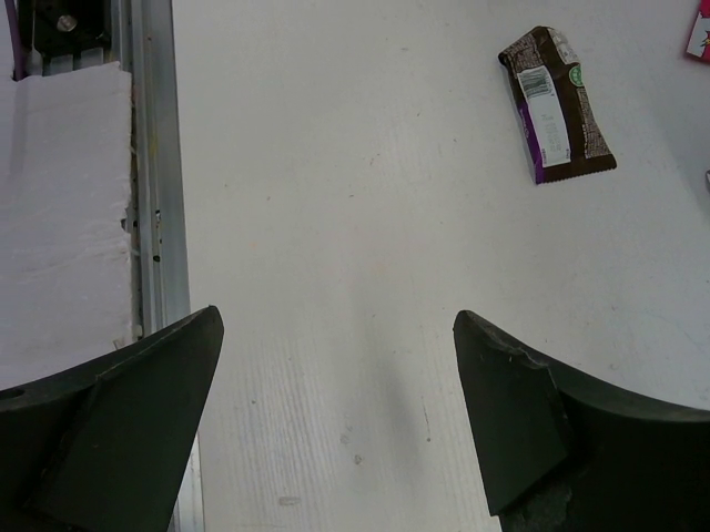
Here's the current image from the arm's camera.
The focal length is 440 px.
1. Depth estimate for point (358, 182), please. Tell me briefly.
The z-distance from the camera to point (358, 182) is 340 mm.
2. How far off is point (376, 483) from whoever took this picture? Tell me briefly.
Looking through the camera, point (376, 483) is about 279 mm away.
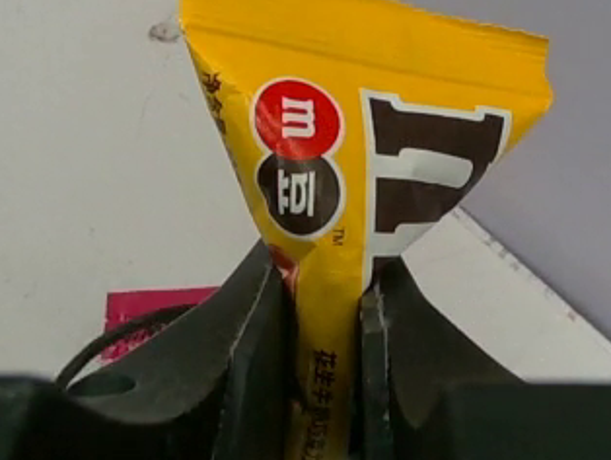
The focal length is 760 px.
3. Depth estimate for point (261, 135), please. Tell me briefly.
The z-distance from the camera to point (261, 135) is 112 mm.
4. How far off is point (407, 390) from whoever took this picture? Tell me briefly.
Looking through the camera, point (407, 390) is about 75 mm away.
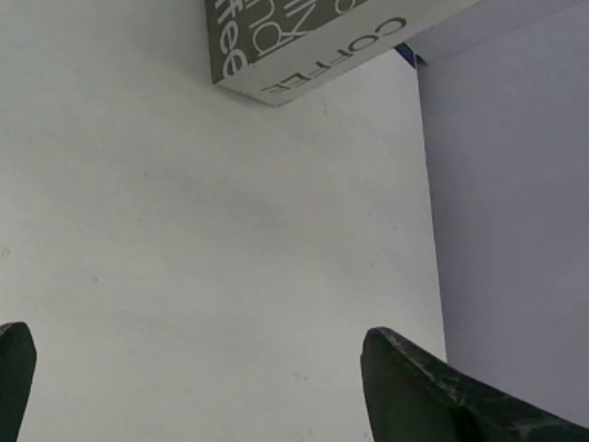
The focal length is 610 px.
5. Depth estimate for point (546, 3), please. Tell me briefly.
The z-distance from the camera to point (546, 3) is 934 mm.
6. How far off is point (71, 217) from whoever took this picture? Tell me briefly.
Looking through the camera, point (71, 217) is about 388 mm away.
